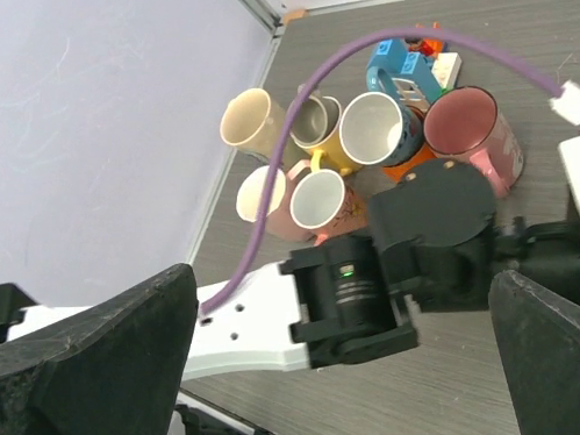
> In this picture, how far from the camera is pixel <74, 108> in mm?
approx. 813 mm
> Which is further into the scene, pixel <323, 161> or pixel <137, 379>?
pixel <323, 161>
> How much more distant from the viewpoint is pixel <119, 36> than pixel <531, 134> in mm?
approx. 255 mm
